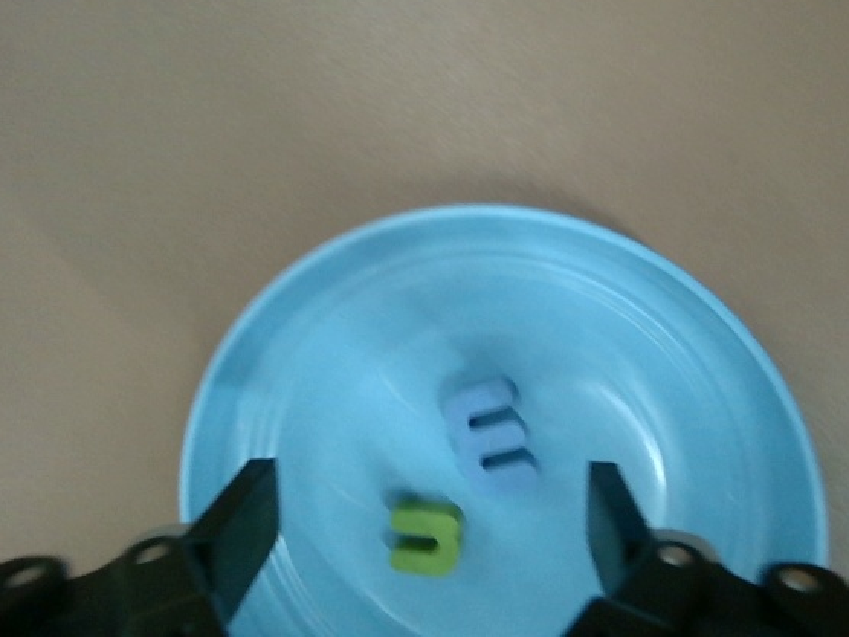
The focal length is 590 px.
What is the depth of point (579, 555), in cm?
19.8
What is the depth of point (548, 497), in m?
0.198
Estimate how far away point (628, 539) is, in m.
0.117
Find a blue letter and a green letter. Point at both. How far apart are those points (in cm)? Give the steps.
Blue letter: pixel (487, 433), depth ≈ 19.2 cm
Green letter: pixel (426, 533), depth ≈ 19.9 cm
Gap in the image plane ≈ 4.2 cm
Depth gap = 19.9 − 19.2 = 0.7 cm
Distance = √(gap in the image plane² + depth gap²) = √(4.2² + 0.7²) = 4.3 cm
